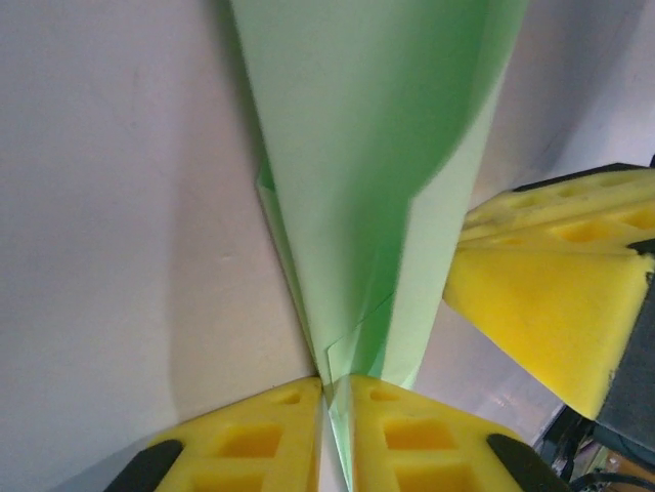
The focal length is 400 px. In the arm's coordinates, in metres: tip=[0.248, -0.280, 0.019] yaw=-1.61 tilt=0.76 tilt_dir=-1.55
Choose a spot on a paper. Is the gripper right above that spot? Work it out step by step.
Paper: pixel (376, 91)
Spot straight below the gripper: (334, 395)
Gap right in the picture ≈ 0.008 m
Gap up in the picture ≈ 0.065 m
Picture right, in the arm's axes = (cos(yaw), sin(yaw)) = (cos(-1.61), sin(-1.61)) = (-0.039, -0.999)
Picture up, in the arm's axes = (-sin(yaw), cos(yaw)) = (0.999, -0.039)
Move = gap right × picture right + gap up × picture up = 0.008 × (-0.039, -0.999) + 0.065 × (0.999, -0.039) = (0.065, -0.011) m
Goal = tip + move = (0.248, -0.280) + (0.065, -0.011) = (0.313, -0.291) m
Distance to move = √(0.065² + (-0.011)²) = 0.066 m
Lined up (within 0.02 m)? 0.066 ≥ 0.02, so no
